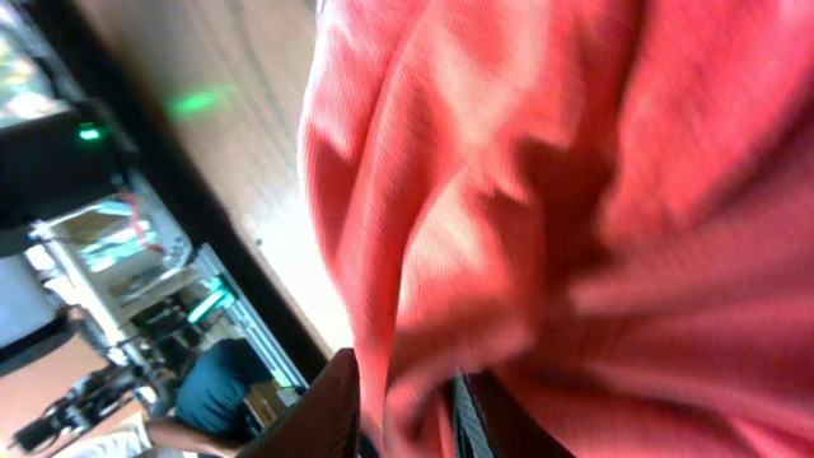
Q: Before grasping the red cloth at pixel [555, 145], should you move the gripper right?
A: Yes
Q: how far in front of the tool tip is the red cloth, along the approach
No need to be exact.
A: 2 cm
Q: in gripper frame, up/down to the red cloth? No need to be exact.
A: 5 cm up
